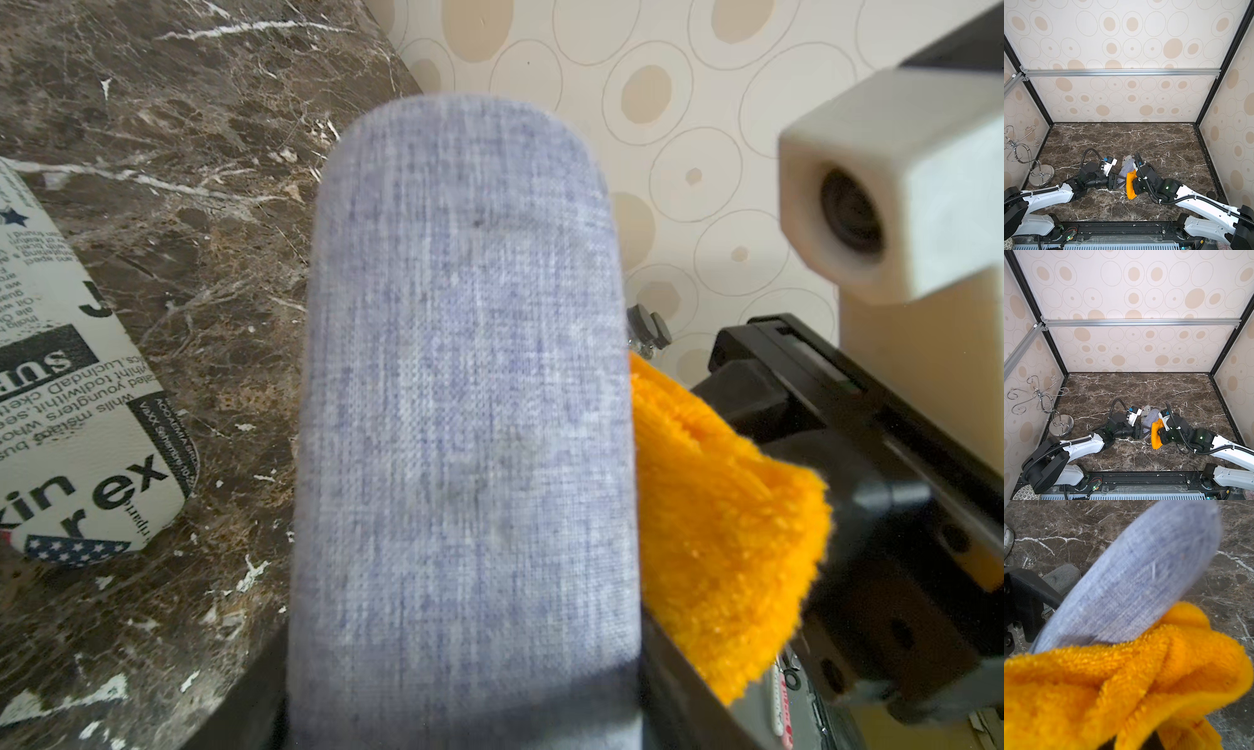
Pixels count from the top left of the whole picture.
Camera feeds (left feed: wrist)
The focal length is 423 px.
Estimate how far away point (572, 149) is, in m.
0.080
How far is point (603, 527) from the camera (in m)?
0.070
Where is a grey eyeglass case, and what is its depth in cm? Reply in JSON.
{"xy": [465, 388], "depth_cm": 6.9}
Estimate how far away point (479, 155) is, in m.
0.076
